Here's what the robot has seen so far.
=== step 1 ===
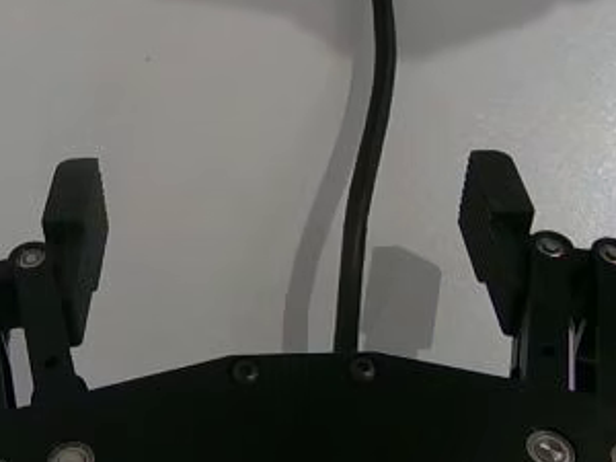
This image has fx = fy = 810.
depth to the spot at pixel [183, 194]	20.1 centimetres.
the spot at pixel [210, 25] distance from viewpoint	21.2 centimetres.
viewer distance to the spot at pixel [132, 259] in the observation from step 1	19.7 centimetres.
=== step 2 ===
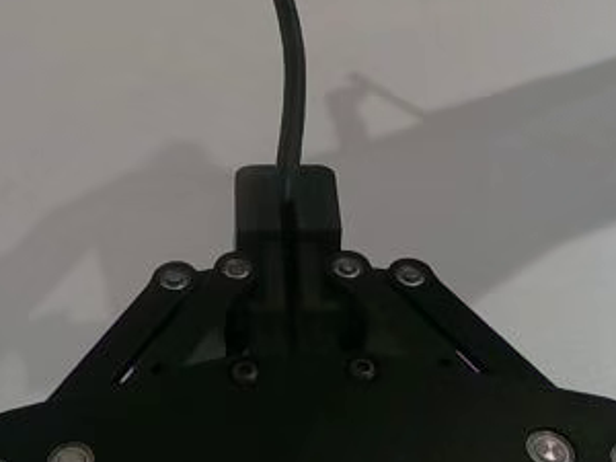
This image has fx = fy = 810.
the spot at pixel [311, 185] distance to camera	17.5 centimetres.
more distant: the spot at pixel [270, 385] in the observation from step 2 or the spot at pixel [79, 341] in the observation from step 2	The spot at pixel [79, 341] in the observation from step 2.
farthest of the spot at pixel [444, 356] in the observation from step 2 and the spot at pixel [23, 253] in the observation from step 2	The spot at pixel [23, 253] in the observation from step 2.
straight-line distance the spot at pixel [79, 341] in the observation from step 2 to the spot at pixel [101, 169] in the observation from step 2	7.9 centimetres.
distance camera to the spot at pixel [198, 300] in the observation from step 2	15.1 centimetres.
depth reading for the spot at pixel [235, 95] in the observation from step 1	20.8 centimetres.
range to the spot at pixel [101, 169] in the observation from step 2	34.8 centimetres.
